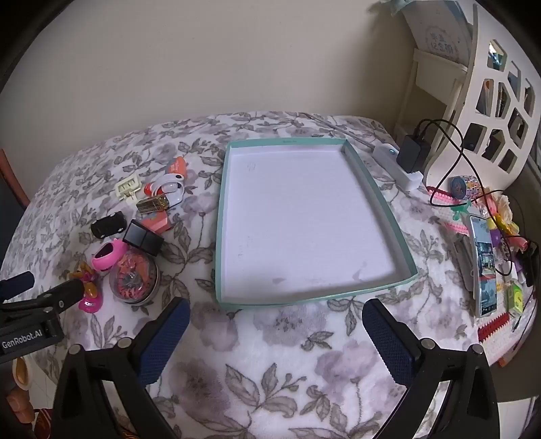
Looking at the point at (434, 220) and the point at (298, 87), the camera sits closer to the point at (434, 220).
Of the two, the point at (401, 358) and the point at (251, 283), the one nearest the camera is the point at (401, 358).
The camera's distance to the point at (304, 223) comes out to two hundred seventy-five millimetres.
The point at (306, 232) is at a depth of two hundred sixty-six millimetres.
